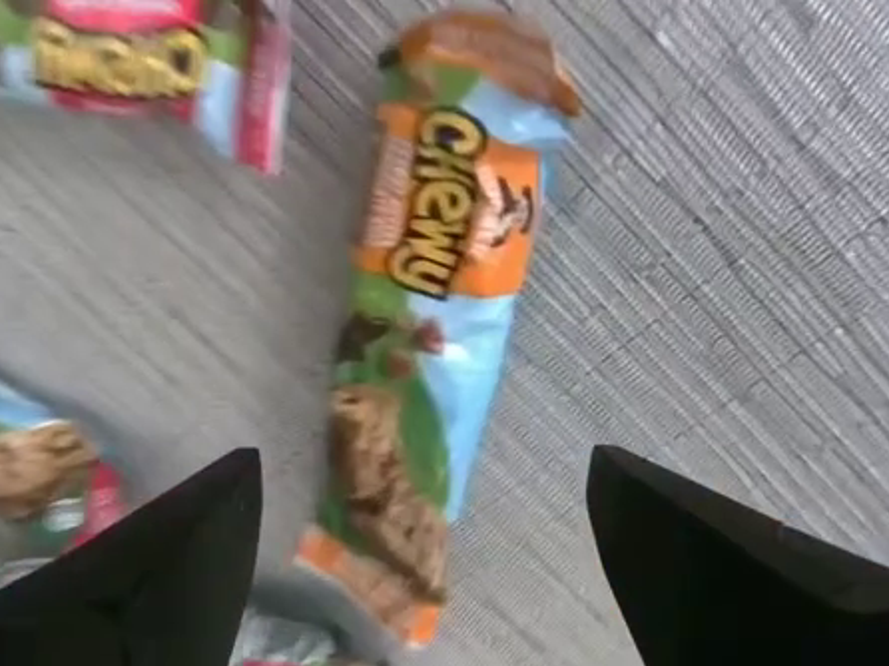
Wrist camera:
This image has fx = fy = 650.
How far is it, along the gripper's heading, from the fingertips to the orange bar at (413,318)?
approximately 1.1 inches
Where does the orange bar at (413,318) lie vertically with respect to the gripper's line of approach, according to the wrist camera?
up by 0.7 inches
